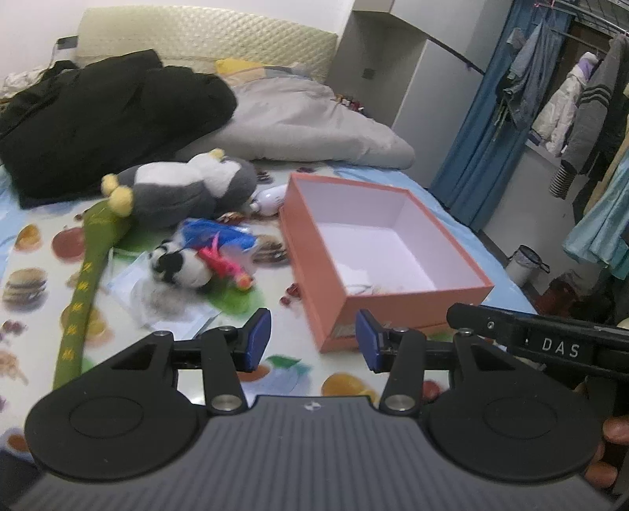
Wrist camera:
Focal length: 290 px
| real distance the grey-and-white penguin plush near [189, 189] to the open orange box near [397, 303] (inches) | 15.8 |
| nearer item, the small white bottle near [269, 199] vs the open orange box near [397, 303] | open orange box |
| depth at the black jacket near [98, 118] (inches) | 19.2 |
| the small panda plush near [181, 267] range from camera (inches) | 14.9 |
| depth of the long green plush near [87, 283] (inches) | 13.1 |
